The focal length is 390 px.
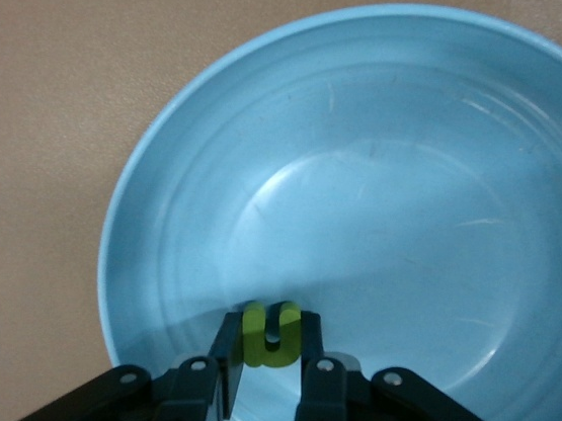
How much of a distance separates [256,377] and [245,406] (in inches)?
0.56

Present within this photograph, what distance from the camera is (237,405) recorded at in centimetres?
17.2

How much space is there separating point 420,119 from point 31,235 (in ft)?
0.537

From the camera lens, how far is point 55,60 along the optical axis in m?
0.150

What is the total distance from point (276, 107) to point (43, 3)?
3.75 inches

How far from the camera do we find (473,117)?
0.445ft

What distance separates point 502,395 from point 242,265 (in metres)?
0.121

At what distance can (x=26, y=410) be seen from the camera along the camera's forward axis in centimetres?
19.0

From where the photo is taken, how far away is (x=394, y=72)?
0.132 metres

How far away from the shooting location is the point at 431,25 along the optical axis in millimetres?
114

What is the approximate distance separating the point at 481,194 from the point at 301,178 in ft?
0.224

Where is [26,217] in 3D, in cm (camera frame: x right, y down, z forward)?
(-10.6, 0.3, 16.6)

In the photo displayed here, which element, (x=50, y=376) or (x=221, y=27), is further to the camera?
(x=50, y=376)

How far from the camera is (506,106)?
0.131m

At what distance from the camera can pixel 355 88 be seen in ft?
0.447

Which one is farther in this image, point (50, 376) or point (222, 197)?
point (50, 376)

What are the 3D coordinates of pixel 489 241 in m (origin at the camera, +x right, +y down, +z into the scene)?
(0.081, 0.012, 0.148)

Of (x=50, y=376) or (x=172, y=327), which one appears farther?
(x=50, y=376)

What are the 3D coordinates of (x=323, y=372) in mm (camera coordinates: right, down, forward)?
(13, 48, 115)

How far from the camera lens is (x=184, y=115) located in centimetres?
12.9

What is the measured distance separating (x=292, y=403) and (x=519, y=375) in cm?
9.6
